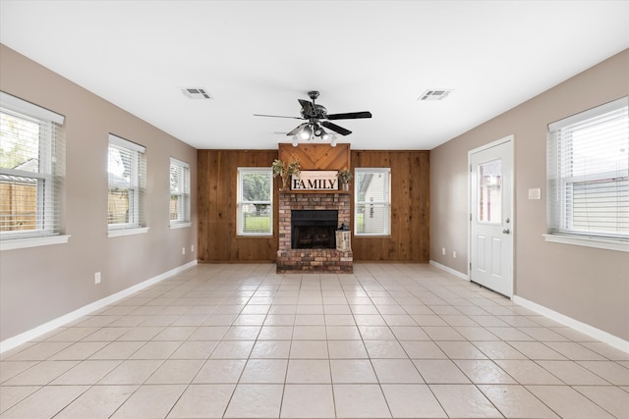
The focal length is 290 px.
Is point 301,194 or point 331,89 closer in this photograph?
point 331,89

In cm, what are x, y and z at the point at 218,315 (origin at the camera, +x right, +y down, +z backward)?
(-110, 122, -333)

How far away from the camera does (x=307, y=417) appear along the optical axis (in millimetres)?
1687

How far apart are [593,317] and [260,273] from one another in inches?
182

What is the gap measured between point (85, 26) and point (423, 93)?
3.26 metres

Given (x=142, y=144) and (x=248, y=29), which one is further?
(x=142, y=144)

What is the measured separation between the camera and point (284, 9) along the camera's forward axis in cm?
202

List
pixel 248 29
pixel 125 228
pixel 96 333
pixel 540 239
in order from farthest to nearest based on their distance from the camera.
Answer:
pixel 125 228 → pixel 540 239 → pixel 96 333 → pixel 248 29

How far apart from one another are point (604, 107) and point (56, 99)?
5.33m

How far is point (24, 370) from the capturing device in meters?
2.17

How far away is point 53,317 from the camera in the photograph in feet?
9.54

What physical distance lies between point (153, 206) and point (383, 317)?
12.9 feet

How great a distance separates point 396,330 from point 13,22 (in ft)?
13.5

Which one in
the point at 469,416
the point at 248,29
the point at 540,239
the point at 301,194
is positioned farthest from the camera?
the point at 301,194

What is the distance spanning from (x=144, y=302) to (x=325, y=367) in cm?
277

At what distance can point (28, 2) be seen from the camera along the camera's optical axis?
1.96 metres

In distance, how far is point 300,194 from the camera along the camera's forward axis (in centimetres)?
593

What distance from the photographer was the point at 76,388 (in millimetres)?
1963

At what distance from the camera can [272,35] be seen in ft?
7.61

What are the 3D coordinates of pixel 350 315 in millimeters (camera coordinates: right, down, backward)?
(411, 1216, -3320)

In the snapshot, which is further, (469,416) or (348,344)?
(348,344)

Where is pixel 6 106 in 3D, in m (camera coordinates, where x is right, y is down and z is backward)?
(-2.67, -0.90, -2.51)

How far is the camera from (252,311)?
3.46 metres
